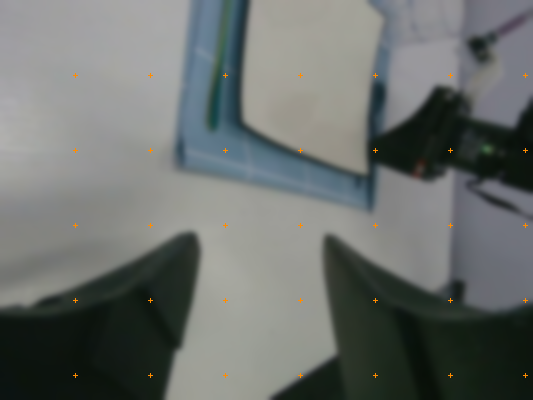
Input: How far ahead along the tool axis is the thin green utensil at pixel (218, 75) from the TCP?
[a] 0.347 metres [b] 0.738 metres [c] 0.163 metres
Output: c
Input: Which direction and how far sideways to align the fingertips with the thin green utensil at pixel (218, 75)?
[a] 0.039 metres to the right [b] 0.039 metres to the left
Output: b
